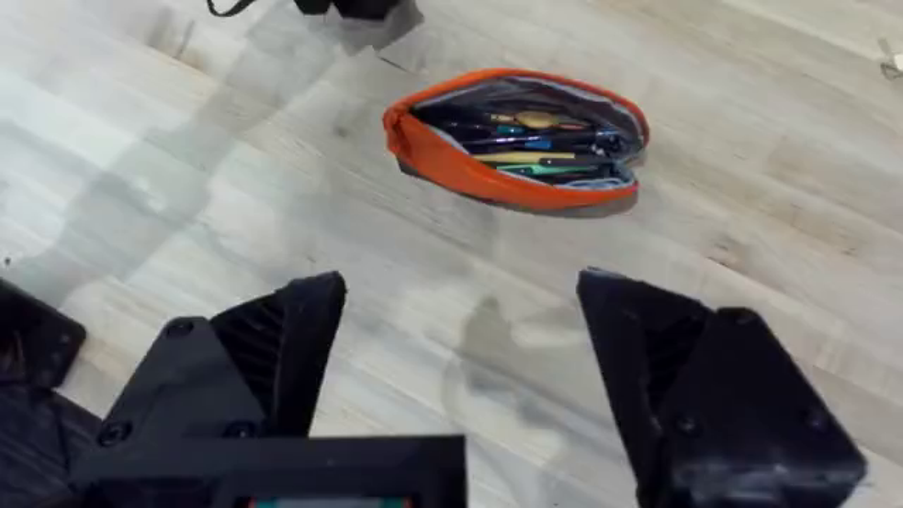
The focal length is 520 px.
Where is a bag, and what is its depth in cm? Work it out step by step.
Pixel: (521, 138)
Opposite edges: (386, 110), (638, 164)
Apparent span = sqrt((638 - 386)^2 + (164 - 110)^2) = 258 px
True span ≈ 23.7 cm
Distance = focal length * true span / apparent span = 520 * 23.7 / 258 = 47.8 cm
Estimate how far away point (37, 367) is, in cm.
51.7
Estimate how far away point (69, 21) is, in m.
0.560
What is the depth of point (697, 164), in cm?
47.5
